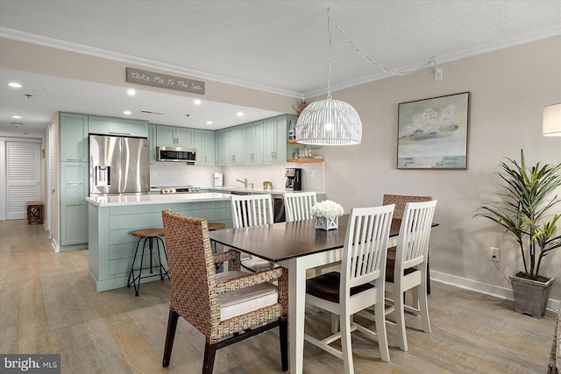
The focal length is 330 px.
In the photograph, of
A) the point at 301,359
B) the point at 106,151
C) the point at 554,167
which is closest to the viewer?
the point at 301,359

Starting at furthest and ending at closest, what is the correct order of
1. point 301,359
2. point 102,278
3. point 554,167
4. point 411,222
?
point 102,278
point 554,167
point 411,222
point 301,359

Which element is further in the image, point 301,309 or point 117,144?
point 117,144

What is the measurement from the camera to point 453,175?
3514 millimetres

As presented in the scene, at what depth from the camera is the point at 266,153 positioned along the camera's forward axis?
5.64 meters

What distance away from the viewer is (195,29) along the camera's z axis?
291cm

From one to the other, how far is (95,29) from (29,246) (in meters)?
4.16

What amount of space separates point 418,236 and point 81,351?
2.44 meters

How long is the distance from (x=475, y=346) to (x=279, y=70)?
3415 millimetres

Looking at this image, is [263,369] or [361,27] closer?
[263,369]

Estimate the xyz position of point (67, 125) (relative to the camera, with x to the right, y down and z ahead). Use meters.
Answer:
(-3.28, -0.95, 5.04)

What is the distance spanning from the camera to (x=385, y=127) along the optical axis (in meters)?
4.16

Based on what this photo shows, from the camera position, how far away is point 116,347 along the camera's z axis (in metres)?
2.23

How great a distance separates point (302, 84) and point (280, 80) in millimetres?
397

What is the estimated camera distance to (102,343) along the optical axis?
2.27 metres

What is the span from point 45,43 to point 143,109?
5.70 ft

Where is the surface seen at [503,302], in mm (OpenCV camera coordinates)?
(2097, 1088, 3068)

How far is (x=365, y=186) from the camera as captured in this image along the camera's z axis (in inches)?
173

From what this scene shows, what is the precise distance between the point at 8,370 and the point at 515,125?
4351mm

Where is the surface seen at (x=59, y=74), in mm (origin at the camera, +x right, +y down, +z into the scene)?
(-2184, -1116, 3221)

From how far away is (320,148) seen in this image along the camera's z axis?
200 inches

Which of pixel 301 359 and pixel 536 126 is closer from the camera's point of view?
pixel 301 359

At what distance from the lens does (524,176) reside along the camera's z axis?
2.79 metres
